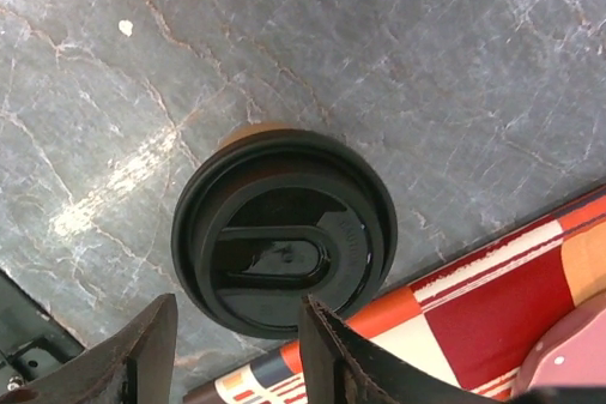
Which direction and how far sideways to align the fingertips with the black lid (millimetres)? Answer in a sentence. It's 17 millimetres right.
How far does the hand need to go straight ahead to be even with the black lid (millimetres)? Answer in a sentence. The black lid is 34 millimetres ahead.
